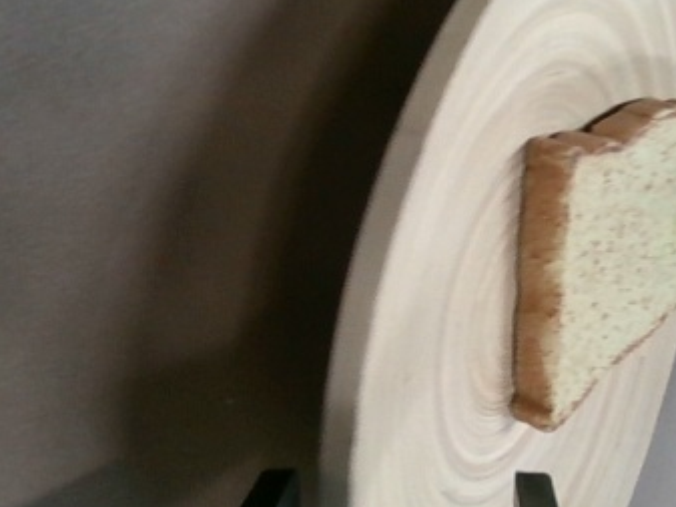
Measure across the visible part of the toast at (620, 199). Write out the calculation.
True size ≈ 11.7 cm
Endpoints: (607, 374), (628, 101)
Size in the image = √((628 − 607)² + (374 − 101)²) = 274 px
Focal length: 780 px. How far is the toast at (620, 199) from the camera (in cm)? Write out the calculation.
Depth = focal length × true size / size in the image = 780 × 11.7 / 274 = 33.3 cm
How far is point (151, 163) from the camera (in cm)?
15.7
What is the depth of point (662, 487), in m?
0.70
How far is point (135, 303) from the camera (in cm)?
16.0
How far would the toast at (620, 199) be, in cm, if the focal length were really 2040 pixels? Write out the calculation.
Depth = focal length × true size / size in the image = 2040 × 11.7 / 274 = 87.1 cm
